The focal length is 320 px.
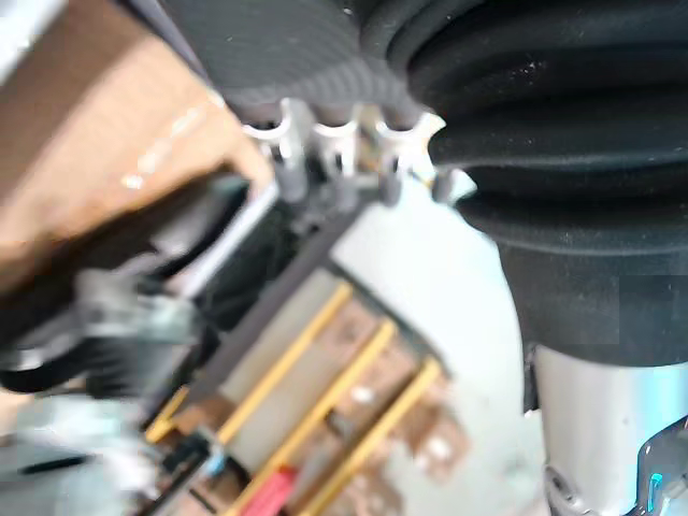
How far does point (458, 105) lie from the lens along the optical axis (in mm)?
64

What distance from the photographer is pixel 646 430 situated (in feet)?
0.263

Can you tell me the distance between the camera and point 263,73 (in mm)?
79

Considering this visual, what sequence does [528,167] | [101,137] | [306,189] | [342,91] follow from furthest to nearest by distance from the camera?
[101,137]
[306,189]
[342,91]
[528,167]

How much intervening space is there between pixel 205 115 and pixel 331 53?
0.256 metres

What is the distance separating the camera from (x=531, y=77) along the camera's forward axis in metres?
0.052

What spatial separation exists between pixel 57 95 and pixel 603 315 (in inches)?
11.03

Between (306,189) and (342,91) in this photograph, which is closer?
(342,91)

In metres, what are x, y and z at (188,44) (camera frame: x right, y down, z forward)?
(-0.039, -0.052, 0.076)

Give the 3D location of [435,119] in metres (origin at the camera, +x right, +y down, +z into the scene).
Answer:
(0.027, -0.049, 0.107)

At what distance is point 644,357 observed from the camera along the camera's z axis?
0.220 ft

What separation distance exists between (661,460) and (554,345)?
0.190ft

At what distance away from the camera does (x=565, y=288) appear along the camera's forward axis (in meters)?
0.068

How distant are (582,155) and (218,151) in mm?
337

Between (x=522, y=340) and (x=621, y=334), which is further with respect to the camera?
(x=522, y=340)

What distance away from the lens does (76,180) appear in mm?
222

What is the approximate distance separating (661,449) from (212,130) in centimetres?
34.8

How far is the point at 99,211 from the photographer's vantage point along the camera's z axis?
0.254 m

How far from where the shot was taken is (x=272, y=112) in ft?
0.334

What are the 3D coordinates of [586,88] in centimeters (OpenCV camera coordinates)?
(3.6, -2.8, 5.0)

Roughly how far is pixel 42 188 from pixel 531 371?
0.946 feet

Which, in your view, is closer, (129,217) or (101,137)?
(101,137)

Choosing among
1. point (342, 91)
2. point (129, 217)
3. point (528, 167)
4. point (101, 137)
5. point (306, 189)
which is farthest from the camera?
point (129, 217)
